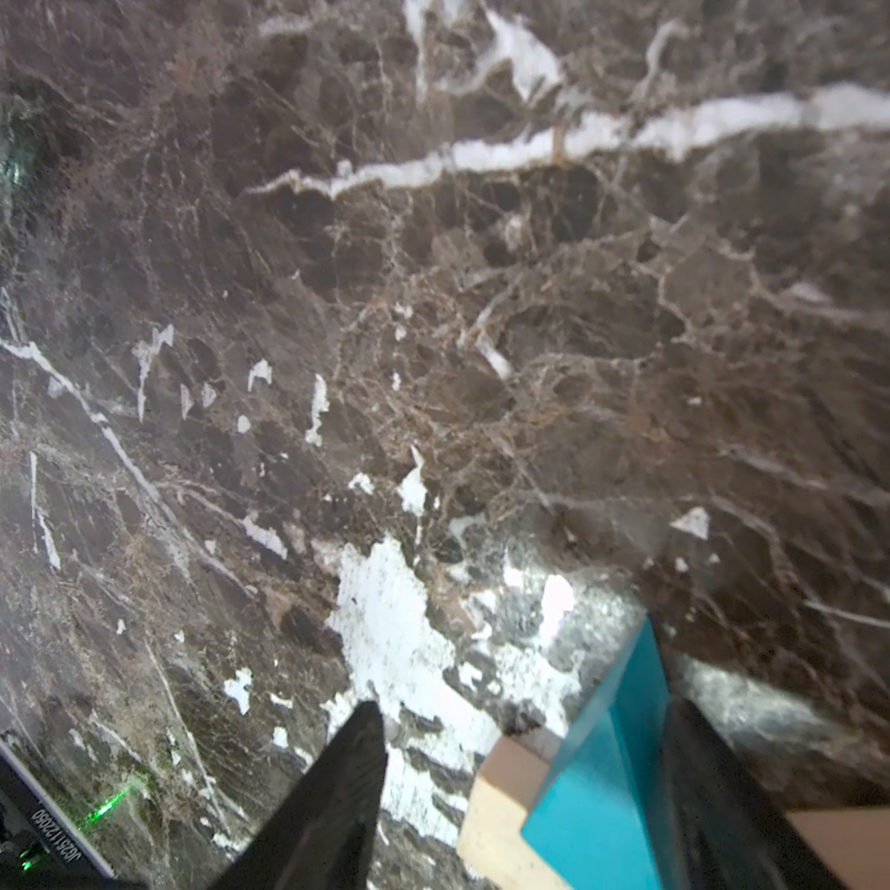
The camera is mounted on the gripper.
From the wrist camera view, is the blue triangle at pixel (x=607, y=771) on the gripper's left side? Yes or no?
No
